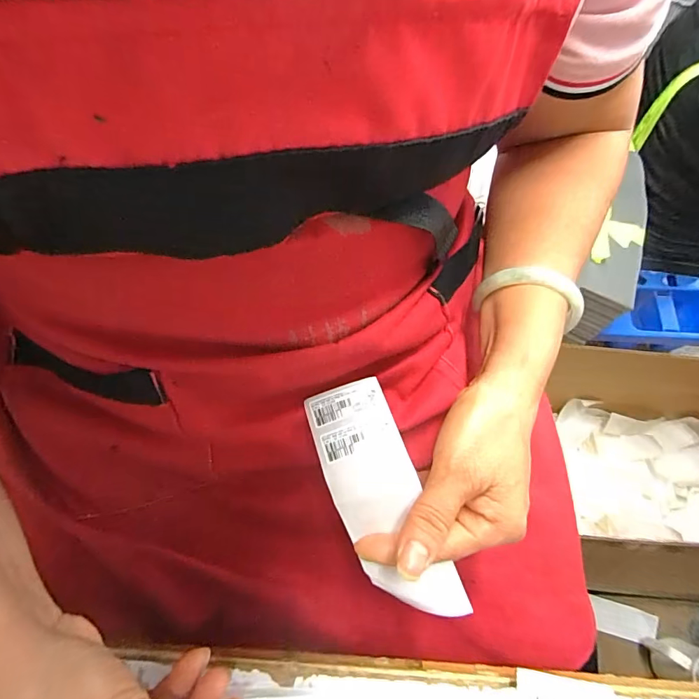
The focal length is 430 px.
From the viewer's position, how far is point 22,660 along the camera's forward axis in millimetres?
173

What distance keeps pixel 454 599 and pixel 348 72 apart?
0.267 meters

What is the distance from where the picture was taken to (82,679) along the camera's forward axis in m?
0.179

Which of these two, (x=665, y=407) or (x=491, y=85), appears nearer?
(x=491, y=85)

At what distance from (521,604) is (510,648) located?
0.032 metres

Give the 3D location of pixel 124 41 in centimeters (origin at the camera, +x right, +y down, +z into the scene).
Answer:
(-6.9, -9.4, 13.2)

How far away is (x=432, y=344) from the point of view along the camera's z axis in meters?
0.315

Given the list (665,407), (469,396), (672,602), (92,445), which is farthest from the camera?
(665,407)

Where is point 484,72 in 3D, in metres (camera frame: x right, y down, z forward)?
(0.056, -0.115, 0.179)

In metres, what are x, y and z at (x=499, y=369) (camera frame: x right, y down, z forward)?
(0.087, 0.012, 0.250)

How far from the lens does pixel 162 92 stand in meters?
0.141

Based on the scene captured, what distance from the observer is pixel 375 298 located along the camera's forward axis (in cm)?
27.0

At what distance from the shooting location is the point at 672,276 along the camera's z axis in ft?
3.336

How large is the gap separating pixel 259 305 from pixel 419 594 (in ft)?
0.629

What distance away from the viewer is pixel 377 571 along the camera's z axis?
254 mm

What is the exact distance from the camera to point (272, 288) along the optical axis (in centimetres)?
23.1

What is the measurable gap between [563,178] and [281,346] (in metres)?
0.222

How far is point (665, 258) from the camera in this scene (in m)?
0.998

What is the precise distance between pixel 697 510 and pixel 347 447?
41.25 inches

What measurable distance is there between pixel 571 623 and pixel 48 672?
331mm

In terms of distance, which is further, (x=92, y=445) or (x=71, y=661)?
(x=92, y=445)

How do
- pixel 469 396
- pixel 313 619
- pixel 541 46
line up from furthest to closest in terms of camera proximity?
1. pixel 313 619
2. pixel 469 396
3. pixel 541 46
